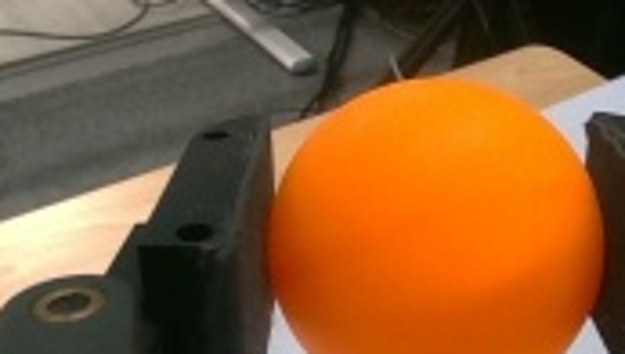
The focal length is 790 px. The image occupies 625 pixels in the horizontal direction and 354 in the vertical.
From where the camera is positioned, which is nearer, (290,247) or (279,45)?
(290,247)

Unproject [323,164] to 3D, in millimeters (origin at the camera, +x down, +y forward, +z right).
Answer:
(-1, 101, 2)

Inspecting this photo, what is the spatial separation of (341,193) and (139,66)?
1.913m

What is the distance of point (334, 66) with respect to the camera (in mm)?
1969

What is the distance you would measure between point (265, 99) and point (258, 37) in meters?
0.241

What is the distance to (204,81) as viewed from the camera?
1.923 metres

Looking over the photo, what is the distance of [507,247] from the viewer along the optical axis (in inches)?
3.62

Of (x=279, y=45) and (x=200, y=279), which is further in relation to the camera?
(x=279, y=45)

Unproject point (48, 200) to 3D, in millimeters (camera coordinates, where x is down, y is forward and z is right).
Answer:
(47, 1526, -493)

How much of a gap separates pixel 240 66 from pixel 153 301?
1932 mm

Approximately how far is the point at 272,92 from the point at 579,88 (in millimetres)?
1282

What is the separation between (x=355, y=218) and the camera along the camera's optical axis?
9.5cm

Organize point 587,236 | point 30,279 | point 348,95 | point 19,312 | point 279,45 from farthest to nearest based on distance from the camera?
1. point 279,45
2. point 348,95
3. point 30,279
4. point 587,236
5. point 19,312

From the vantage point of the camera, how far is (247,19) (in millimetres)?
2106

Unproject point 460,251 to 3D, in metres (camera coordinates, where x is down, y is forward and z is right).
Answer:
(0.009, 0.092, 0.018)

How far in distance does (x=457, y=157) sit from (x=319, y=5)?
223.8cm

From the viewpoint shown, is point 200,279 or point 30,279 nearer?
point 200,279

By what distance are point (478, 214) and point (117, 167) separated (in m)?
1.586

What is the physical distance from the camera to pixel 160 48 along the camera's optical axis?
6.651 feet

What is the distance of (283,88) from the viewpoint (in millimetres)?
1924

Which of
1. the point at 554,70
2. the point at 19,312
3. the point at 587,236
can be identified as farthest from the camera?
the point at 554,70

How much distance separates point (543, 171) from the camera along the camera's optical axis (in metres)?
0.096

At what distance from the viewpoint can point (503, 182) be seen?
94 millimetres
